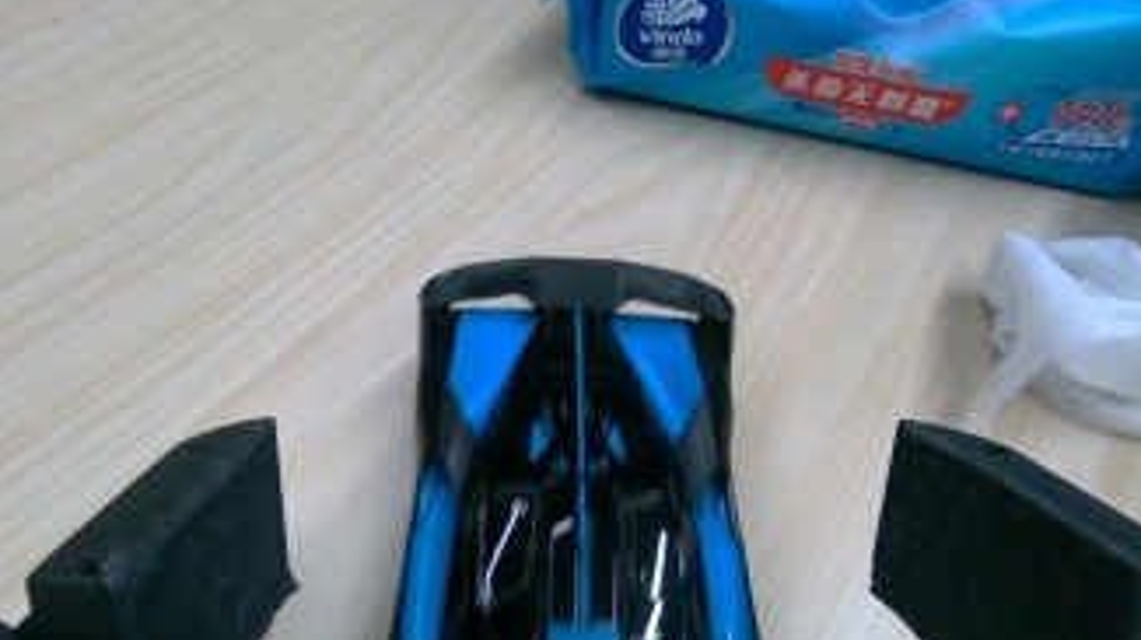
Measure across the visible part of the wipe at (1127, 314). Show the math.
Real size ≈ 4.3 cm
Opposite edges: (1110, 427), (1138, 251)
Size in pixels = √((1138 - 1110)² + (427 - 251)²) = 178 px
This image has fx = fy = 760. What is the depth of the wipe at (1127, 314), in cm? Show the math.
Depth = focal length · real size / size in pixels = 760 · 4.3 / 178 = 18.4 cm
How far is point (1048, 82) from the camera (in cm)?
21.8
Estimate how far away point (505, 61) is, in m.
0.28
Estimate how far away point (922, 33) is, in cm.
21.6
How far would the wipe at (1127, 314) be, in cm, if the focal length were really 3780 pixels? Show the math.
Depth = focal length · real size / size in pixels = 3780 · 4.3 / 178 = 91.3 cm
